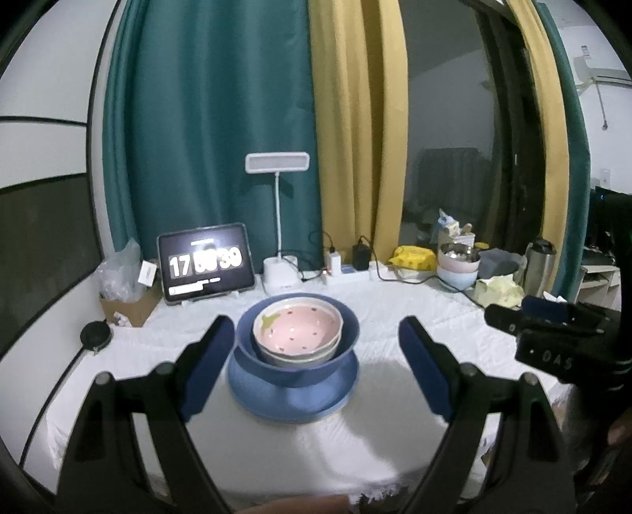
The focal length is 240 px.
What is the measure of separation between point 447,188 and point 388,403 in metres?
0.971

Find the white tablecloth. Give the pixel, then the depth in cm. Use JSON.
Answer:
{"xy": [375, 435], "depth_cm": 23.5}

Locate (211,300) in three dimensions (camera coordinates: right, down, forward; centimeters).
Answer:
(-25.5, 11.2, 55.6)

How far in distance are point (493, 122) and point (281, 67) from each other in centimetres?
110.8

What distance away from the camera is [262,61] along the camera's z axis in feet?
1.565

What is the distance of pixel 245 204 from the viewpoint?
2.006 ft

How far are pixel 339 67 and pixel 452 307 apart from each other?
0.635 meters

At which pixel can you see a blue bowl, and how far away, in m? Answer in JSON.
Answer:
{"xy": [348, 336], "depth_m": 0.307}

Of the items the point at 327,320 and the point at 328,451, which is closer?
the point at 328,451

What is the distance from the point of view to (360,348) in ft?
1.322

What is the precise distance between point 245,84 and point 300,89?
0.153 m

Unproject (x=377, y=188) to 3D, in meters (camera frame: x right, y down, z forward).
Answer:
(0.182, -0.191, 0.667)

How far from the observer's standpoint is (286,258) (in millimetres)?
629

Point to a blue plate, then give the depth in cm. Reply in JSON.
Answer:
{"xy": [292, 399], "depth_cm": 29.2}

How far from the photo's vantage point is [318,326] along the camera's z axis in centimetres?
35.5

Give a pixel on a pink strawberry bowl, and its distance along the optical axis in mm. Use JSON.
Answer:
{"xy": [296, 328], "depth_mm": 360}

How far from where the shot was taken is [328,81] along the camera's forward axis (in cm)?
49.8

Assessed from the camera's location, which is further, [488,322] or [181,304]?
[181,304]

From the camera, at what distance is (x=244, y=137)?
0.545 metres

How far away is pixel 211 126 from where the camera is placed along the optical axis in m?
0.535

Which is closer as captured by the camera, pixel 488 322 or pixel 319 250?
pixel 488 322
